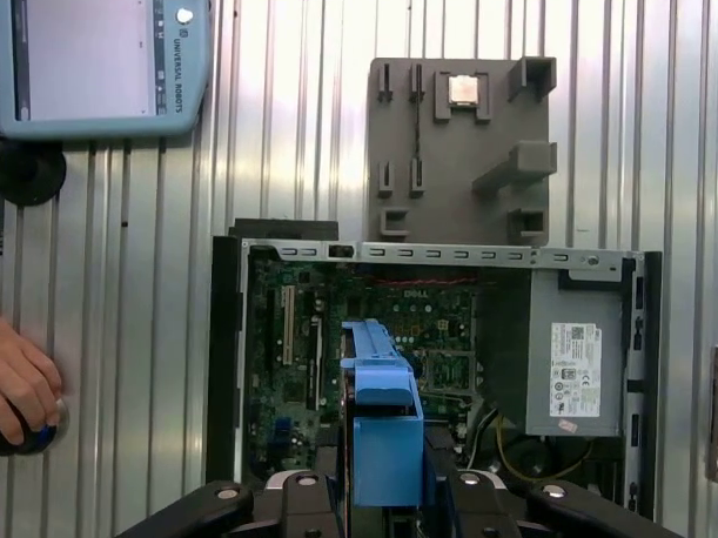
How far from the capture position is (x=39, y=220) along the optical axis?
1.728 feet

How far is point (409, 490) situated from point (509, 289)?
327 millimetres

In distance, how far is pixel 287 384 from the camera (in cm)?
51.5

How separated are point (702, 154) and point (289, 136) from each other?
49.4cm

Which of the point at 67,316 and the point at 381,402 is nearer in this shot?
the point at 381,402

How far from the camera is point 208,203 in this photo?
1.754 feet

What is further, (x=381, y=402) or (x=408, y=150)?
(x=408, y=150)

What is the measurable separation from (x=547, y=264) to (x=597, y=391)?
0.116 m

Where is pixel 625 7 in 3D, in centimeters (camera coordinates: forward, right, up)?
(56.0, 32.0, 31.4)

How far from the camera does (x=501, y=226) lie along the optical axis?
54.1 centimetres

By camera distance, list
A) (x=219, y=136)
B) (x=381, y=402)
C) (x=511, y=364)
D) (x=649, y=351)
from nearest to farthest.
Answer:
(x=381, y=402) → (x=649, y=351) → (x=511, y=364) → (x=219, y=136)

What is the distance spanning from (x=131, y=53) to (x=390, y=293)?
0.388 m

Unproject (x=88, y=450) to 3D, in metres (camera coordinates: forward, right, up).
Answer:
(0.525, -0.311, -0.209)

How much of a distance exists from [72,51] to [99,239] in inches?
8.17

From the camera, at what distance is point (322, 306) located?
45.8cm

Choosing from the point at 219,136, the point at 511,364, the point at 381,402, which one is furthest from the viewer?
the point at 219,136

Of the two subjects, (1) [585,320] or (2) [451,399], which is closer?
(1) [585,320]

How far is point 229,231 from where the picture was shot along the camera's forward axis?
37.6 centimetres

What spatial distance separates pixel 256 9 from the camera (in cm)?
53.9

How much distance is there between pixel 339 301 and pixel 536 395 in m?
0.226

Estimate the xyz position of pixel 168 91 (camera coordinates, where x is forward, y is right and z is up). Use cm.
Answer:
(49.5, -20.5, 19.2)

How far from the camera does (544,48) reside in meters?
0.554

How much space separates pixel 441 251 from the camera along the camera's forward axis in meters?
0.369
